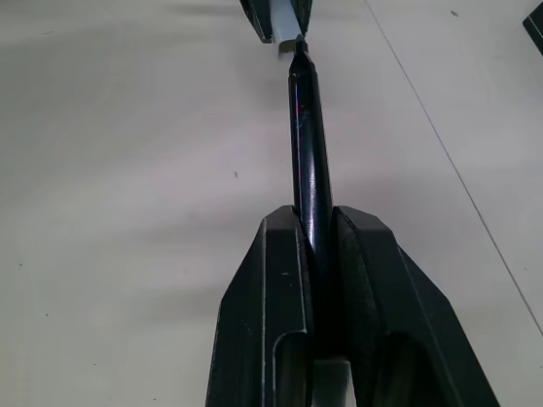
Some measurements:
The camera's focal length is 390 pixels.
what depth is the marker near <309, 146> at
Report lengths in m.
approximately 0.097 meters

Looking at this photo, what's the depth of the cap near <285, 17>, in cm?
approximately 13.3 centimeters

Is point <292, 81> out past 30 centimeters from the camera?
no

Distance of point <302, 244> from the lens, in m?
approximately 0.074 meters

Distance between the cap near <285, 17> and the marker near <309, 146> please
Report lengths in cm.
approximately 6.2 centimeters

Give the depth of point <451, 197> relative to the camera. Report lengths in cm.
approximately 23.3 centimeters

